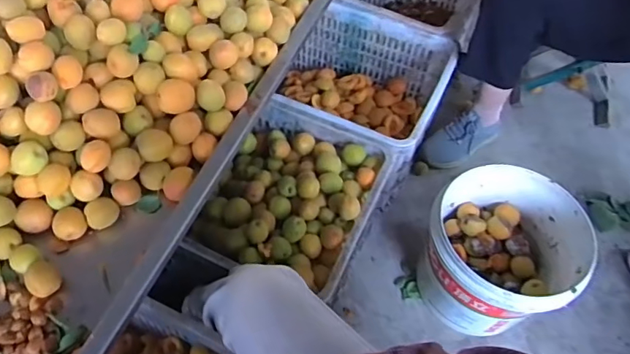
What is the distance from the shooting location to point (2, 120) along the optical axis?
2.051 ft

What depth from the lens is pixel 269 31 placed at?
827 millimetres

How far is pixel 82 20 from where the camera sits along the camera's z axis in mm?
654

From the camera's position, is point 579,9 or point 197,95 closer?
point 197,95

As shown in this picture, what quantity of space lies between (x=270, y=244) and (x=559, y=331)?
0.586 meters

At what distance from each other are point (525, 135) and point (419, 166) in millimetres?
282

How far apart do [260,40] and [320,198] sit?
29.6cm

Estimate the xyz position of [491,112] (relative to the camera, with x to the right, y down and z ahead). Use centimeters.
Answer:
(40.6, -15.1, 118.7)

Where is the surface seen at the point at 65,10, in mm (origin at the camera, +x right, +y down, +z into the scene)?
(-348, -232, 653)

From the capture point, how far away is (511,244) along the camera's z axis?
3.108 ft

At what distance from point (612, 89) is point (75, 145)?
1.173m

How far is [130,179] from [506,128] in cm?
90.6

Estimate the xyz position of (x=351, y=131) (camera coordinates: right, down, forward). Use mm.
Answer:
(68, -89, 961)

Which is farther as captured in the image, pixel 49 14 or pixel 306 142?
pixel 306 142

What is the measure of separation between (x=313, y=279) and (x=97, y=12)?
52.8 cm

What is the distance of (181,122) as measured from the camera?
2.312 feet

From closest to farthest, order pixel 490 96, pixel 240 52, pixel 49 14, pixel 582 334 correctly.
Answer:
pixel 49 14 → pixel 240 52 → pixel 582 334 → pixel 490 96

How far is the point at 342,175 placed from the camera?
938 millimetres

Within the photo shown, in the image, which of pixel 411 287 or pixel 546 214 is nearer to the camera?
pixel 546 214

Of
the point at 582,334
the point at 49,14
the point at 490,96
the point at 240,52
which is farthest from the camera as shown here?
the point at 490,96

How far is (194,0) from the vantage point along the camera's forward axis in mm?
797

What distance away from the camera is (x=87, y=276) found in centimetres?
64.5

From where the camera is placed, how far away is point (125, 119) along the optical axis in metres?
0.703
